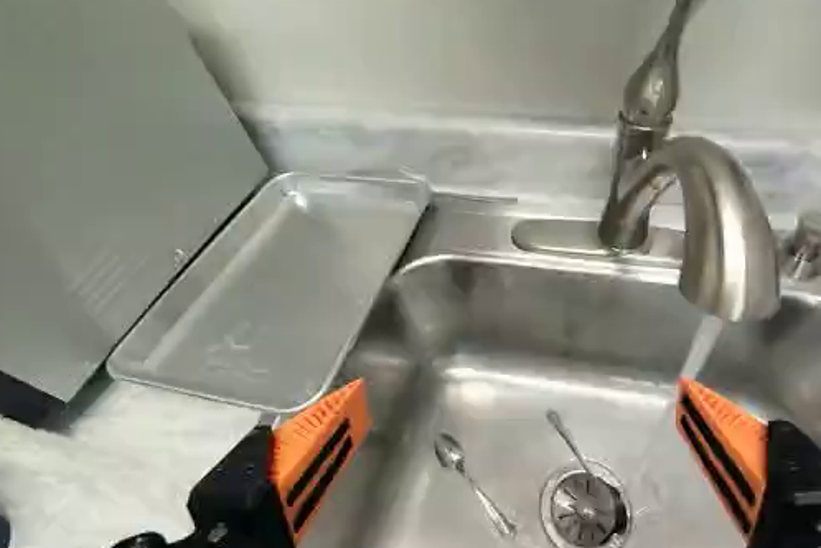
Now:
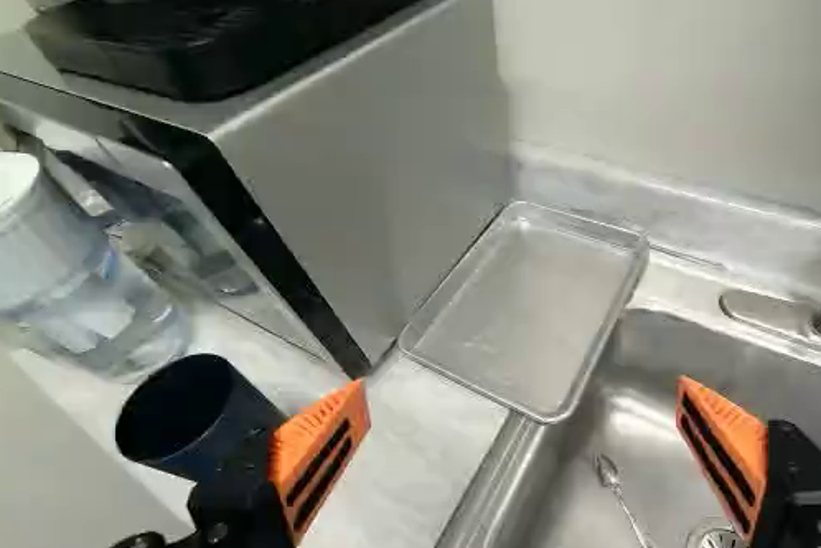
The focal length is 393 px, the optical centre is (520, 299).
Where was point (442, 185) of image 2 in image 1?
[114, 154]
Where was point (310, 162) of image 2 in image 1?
out of view
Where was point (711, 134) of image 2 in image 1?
[449, 51]
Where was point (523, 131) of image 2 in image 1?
[263, 88]
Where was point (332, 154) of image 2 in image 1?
out of view
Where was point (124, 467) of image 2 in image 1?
out of view
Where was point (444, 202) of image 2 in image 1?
[127, 176]
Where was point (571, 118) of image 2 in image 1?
[304, 61]
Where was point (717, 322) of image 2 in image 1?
[511, 257]
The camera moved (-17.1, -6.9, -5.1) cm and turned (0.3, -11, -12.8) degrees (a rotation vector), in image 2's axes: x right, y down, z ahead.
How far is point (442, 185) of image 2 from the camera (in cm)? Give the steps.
In image 1: (114, 154)
Lens distortion: too large to triangulate
Estimated depth: about 46.6 cm
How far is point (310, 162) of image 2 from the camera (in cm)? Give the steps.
In image 1: out of view, so can't triangulate
Estimated depth: about 30.0 cm
